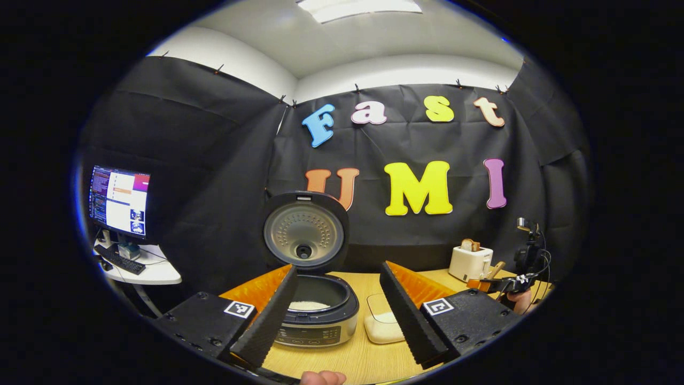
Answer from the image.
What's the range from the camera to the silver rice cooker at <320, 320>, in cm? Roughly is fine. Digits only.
19
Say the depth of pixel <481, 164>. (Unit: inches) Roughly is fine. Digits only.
24
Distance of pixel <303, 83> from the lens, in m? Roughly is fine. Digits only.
1.65
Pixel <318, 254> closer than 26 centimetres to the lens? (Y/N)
N
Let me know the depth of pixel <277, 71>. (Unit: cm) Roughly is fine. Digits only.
141
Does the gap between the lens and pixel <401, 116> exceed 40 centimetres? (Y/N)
Y
